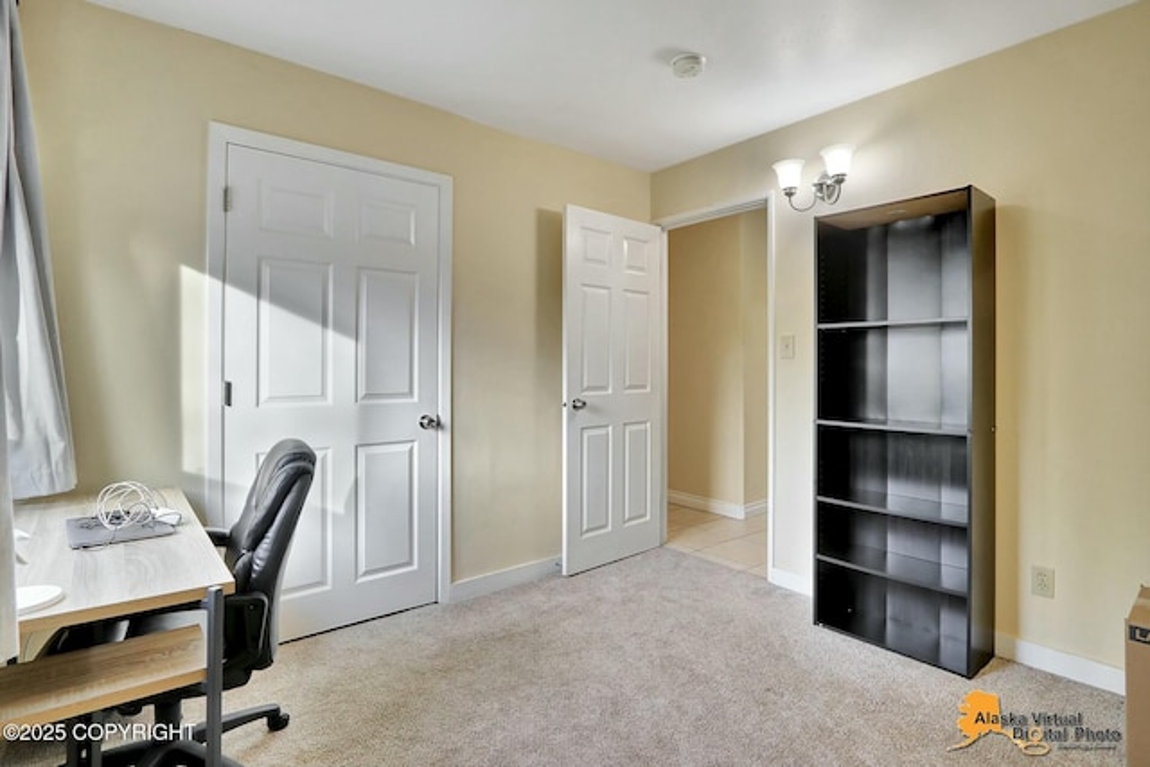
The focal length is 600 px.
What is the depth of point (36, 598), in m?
1.210
